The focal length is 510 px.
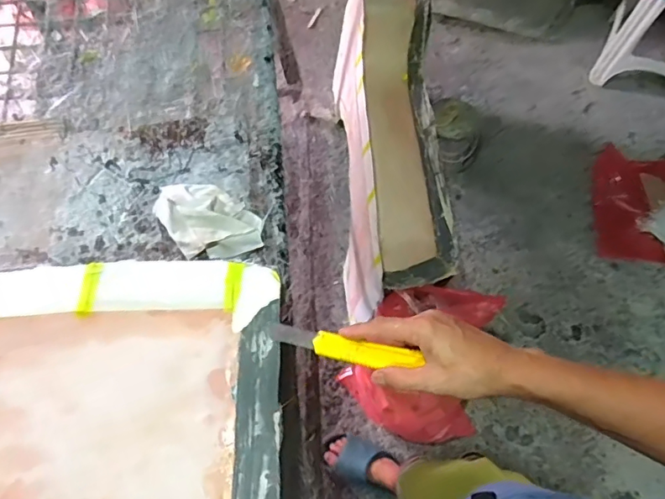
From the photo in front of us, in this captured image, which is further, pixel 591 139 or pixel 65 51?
pixel 591 139

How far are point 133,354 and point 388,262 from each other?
61.0cm

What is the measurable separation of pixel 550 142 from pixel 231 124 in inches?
43.26

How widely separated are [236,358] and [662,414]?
373 mm

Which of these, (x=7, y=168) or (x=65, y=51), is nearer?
(x=7, y=168)

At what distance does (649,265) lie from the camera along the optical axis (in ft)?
5.029

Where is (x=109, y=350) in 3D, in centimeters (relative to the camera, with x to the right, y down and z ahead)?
(-23.7, 10.7, 54.1)

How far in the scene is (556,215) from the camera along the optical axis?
1603 mm

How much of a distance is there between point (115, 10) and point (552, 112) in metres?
1.424

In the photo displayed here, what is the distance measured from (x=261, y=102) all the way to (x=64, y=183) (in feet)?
1.112

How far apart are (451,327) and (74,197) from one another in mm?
629

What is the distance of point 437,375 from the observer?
43.9 centimetres

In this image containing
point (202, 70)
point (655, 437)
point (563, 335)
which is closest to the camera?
point (655, 437)

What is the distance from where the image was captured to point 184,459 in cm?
49.4

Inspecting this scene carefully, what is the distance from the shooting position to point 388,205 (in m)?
1.097

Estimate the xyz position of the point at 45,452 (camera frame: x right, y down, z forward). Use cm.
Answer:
(-27.9, 19.7, 49.7)

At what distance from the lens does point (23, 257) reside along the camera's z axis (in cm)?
75.1

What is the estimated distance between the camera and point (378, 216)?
1.086m

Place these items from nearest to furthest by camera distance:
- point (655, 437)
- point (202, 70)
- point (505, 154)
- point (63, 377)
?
1. point (655, 437)
2. point (63, 377)
3. point (202, 70)
4. point (505, 154)

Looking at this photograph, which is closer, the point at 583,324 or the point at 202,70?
the point at 202,70

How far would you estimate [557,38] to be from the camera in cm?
174.7

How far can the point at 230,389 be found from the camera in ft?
1.702

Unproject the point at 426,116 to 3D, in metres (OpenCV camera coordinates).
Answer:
(0.221, -0.312, 1.189)
